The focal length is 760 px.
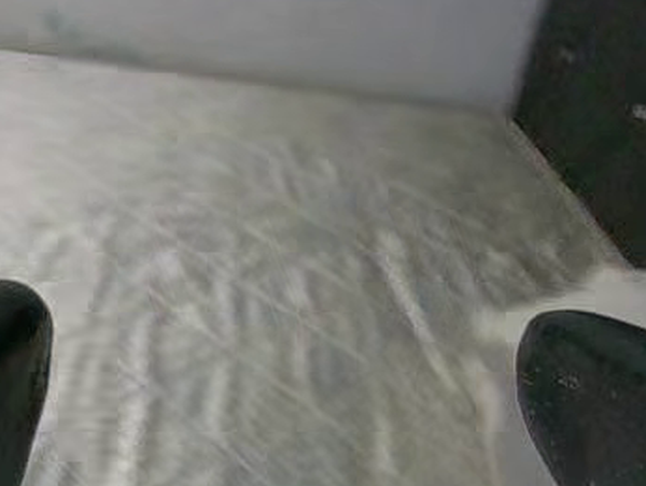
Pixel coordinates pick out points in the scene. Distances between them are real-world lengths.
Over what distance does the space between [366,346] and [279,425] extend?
6.01 inches

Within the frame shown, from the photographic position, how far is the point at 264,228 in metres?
0.91

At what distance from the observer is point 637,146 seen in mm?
1010

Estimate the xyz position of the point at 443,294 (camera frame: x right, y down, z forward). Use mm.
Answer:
(132, 58, 861)

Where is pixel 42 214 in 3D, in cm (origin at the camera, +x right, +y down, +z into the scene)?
(-32.2, -3.4, 84.5)

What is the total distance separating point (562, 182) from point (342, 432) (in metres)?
0.68

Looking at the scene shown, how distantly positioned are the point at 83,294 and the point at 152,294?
0.07 metres

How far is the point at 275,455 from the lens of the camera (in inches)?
23.63

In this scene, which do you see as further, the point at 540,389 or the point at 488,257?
the point at 488,257

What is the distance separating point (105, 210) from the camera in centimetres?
88.0

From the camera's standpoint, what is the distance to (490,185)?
3.711 ft

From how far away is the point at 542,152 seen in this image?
1.26 meters

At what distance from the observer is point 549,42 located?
4.220 ft

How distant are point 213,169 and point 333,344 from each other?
1.249 ft

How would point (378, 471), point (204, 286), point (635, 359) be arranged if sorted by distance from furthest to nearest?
point (204, 286)
point (378, 471)
point (635, 359)

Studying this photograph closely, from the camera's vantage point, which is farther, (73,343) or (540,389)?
(73,343)

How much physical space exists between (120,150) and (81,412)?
0.51 metres

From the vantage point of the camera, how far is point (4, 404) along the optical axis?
81 millimetres

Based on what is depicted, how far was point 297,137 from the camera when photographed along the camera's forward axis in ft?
3.85

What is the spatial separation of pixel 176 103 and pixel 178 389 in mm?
673

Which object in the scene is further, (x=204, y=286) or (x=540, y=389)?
(x=204, y=286)

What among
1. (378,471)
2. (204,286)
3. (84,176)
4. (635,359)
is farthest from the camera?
(84,176)

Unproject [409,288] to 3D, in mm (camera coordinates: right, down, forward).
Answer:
(95, 52, 860)
